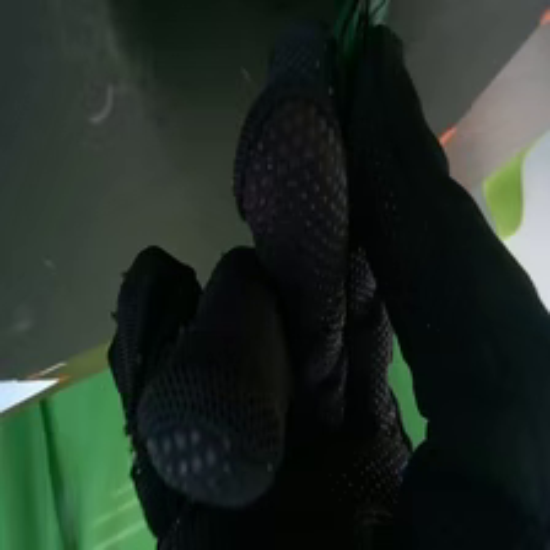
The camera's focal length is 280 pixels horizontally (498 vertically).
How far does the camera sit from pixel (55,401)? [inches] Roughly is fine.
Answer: 47
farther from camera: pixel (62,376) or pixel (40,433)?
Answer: pixel (40,433)
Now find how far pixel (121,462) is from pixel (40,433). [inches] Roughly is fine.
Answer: 13
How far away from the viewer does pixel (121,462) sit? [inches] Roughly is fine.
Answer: 46
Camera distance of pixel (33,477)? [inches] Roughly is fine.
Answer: 45
